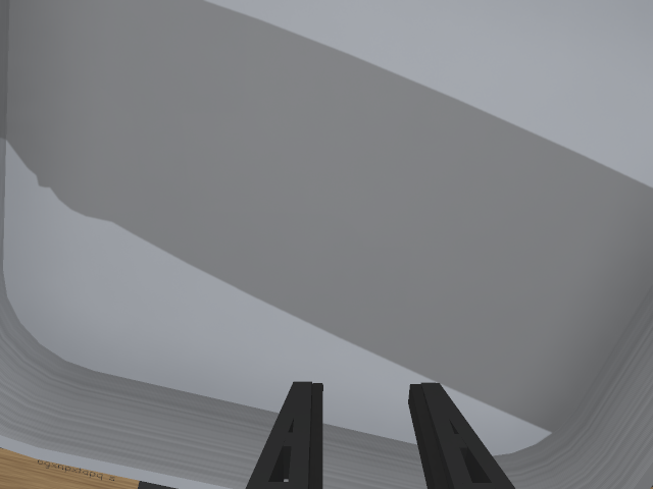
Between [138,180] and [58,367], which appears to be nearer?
[138,180]

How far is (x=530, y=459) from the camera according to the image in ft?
0.870

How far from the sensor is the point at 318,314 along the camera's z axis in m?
0.241

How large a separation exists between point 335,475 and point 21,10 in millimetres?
245

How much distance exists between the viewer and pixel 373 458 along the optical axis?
254 millimetres

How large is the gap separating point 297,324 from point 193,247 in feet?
0.210

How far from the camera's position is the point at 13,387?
22.3 centimetres

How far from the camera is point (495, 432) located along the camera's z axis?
26.9cm

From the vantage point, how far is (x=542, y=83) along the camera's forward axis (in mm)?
197

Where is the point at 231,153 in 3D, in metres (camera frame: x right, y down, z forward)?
(-0.042, -0.040, 0.210)

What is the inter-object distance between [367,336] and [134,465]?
0.399 ft

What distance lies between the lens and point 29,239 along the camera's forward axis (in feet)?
0.745

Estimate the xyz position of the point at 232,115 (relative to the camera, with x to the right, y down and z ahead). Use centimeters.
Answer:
(-4.0, -5.5, 20.4)

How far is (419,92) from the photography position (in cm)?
19.9

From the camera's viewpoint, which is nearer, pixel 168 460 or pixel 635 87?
pixel 635 87

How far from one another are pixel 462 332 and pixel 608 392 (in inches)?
3.07
